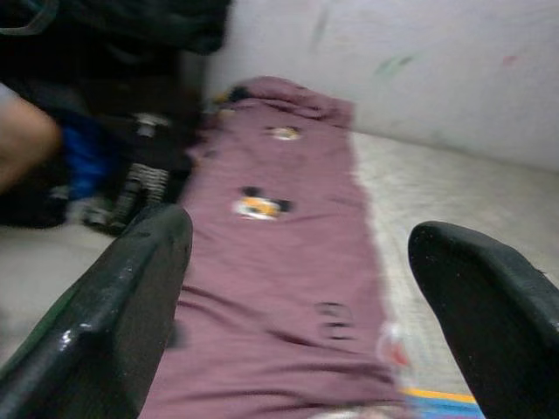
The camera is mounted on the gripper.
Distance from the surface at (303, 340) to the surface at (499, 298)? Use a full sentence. A string stretched from the surface at (499, 298) to the surface at (303, 340) would measure 442 mm.
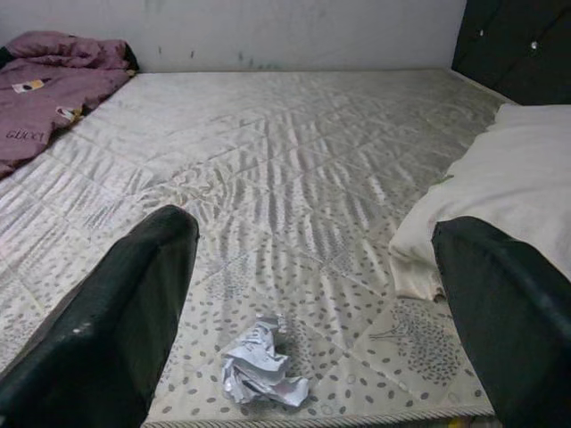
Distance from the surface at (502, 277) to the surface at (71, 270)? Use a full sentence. A string stretched from the surface at (71, 270) to the surface at (502, 277) would measure 540 mm.
